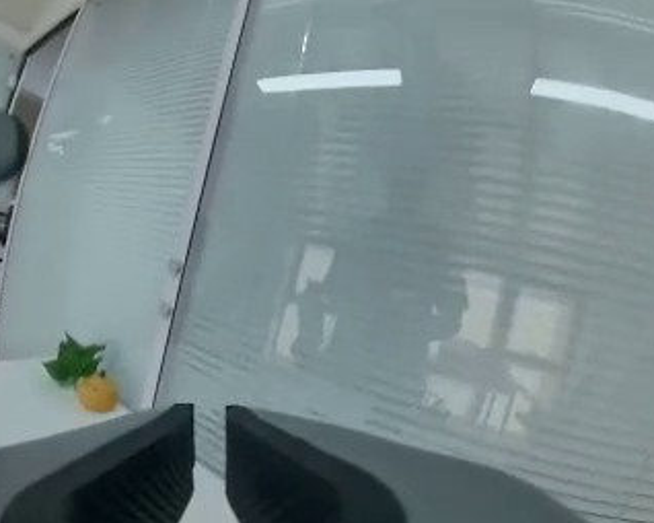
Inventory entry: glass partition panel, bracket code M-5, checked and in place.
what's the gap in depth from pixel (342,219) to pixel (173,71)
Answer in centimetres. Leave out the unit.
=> 17.4
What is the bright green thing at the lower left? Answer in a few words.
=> A cluster of plant leaves
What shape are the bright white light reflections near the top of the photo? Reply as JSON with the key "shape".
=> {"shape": "long thin rectangle"}
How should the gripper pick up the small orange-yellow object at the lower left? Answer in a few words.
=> Gently, by its sides
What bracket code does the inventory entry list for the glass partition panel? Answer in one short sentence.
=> The bracket code listed is M-5.
